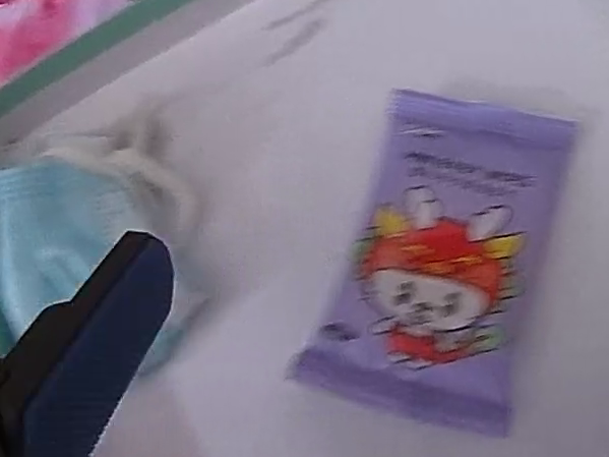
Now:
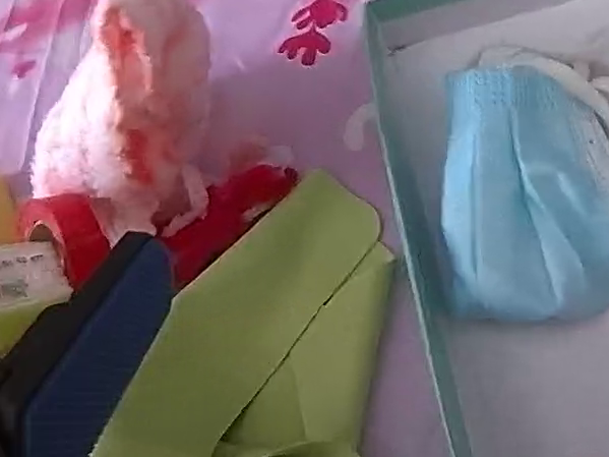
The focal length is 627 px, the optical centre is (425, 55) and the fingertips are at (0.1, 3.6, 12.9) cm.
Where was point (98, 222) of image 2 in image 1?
out of view
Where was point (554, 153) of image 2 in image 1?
[73, 234]
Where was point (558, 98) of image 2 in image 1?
[79, 178]
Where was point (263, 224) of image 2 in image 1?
out of view
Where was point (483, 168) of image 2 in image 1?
[14, 259]
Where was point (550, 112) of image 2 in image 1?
[70, 194]
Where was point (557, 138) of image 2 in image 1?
[77, 219]
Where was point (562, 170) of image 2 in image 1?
[78, 250]
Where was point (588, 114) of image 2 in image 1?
[111, 187]
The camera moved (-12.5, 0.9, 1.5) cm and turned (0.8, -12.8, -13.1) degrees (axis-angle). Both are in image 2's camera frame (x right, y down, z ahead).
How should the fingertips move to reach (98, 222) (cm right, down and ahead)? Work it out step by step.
Match in image 1: out of view, so can't triangulate
Depth by eye ~ 17.8 cm
Right of the camera ~ -10.6 cm
Down from the camera ~ 5.4 cm
Offset = (right, down, depth) - fingertips = (-10.6, 5.4, 17.8) - (0.1, 3.6, 12.9) = (-10.7, 1.8, 4.9) cm
Is that point where the fingertips would close? no
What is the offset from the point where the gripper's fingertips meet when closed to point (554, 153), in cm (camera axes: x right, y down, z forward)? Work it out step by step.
Match in image 1: (73, 234)
Lens distortion: too large to triangulate
Depth by eye ~ 18.3 cm
Right of the camera = (x - centre x) * depth / focal length = (554 - 425) * 18.3 / 627 = 3.8 cm
Down from the camera = (y - centre y) * depth / focal length = (153 - 55) * 18.3 / 627 = 2.9 cm
Offset = (right, down, depth) - fingertips = (3.8, 2.9, 18.3) - (0.1, 3.6, 12.9) = (3.7, -0.7, 5.4) cm
Is that point where the fingertips would close? no
